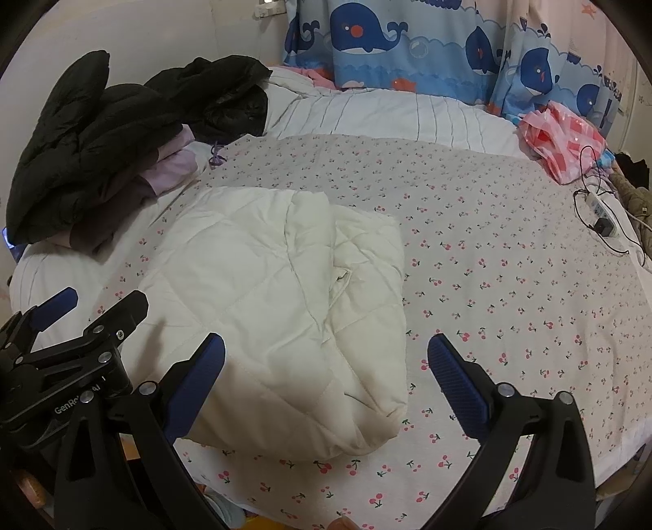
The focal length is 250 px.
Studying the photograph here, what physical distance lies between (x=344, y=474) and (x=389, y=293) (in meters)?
0.209

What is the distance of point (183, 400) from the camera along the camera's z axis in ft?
0.218

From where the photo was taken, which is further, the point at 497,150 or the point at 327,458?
the point at 497,150

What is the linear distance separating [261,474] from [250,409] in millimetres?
124

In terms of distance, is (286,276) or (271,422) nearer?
(271,422)

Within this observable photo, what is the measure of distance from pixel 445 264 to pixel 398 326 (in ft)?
0.567

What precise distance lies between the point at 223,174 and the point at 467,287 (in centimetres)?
59.0

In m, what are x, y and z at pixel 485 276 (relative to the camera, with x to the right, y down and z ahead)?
(0.264, 0.016, 0.350)

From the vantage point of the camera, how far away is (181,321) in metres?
0.176

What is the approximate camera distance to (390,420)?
0.183 metres

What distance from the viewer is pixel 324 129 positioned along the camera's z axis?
771 mm

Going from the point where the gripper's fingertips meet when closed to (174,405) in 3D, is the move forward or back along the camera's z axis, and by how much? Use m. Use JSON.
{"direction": "back", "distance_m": 0.069}

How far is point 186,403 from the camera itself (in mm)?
68

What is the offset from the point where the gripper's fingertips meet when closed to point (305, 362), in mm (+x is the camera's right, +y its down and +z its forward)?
(-15, 36, 51)

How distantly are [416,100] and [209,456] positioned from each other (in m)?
1.141

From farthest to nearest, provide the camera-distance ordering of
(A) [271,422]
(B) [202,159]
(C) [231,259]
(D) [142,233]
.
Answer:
1. (B) [202,159]
2. (D) [142,233]
3. (C) [231,259]
4. (A) [271,422]

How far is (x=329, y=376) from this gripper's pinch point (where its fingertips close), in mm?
72

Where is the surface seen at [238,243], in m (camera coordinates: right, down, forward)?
(-0.087, -0.023, 0.240)

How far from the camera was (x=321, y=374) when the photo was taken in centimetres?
17.8

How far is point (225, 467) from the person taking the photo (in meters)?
0.188

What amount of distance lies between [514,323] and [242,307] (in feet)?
1.213

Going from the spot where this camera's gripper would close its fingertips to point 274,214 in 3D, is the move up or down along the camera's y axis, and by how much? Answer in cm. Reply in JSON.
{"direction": "up", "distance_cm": 9.6}

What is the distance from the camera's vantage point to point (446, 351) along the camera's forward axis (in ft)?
0.299

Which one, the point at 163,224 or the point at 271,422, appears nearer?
the point at 271,422

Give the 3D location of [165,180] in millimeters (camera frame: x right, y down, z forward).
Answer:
(-345, -186, 440)

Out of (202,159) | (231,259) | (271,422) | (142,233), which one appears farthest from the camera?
(202,159)

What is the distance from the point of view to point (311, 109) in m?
0.774
